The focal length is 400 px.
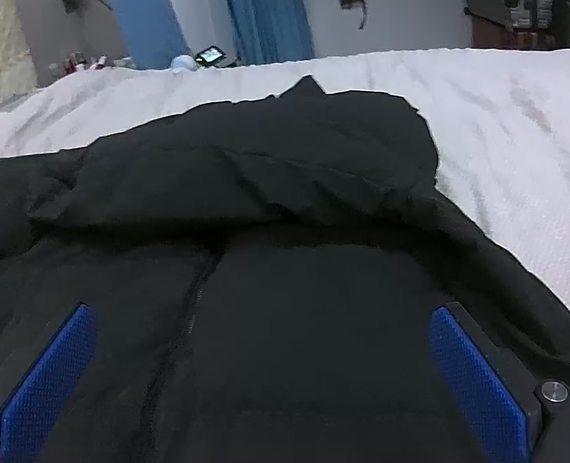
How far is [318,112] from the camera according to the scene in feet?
1.23

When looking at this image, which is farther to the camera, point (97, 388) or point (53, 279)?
point (53, 279)

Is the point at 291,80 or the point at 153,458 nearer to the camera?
the point at 153,458

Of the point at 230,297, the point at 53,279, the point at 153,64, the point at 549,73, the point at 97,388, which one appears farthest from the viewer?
the point at 153,64

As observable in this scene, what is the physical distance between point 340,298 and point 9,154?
2.289ft

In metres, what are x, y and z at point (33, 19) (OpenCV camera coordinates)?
(-0.929, -0.767, 1.104)

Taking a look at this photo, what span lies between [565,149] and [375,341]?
419 millimetres

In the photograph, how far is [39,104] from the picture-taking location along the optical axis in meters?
0.76

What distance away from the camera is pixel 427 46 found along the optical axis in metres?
2.16

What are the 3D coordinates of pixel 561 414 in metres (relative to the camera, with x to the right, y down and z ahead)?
(0.058, 0.040, 0.063)

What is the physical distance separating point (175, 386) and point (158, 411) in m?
0.02

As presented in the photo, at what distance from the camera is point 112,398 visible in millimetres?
215

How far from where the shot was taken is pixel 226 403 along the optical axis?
0.690 feet

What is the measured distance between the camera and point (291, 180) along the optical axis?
1.082ft

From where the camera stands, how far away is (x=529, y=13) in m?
1.41

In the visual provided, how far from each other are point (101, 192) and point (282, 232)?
0.599 feet

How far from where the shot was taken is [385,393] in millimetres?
207

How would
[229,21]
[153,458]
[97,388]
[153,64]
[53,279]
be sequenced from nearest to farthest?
[153,458]
[97,388]
[53,279]
[153,64]
[229,21]

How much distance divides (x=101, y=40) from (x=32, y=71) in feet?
1.45

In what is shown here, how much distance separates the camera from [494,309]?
0.25m

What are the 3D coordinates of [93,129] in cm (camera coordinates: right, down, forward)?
(-39.9, -20.6, 74.3)

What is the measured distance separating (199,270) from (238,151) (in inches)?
4.42

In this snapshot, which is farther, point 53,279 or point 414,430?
point 53,279
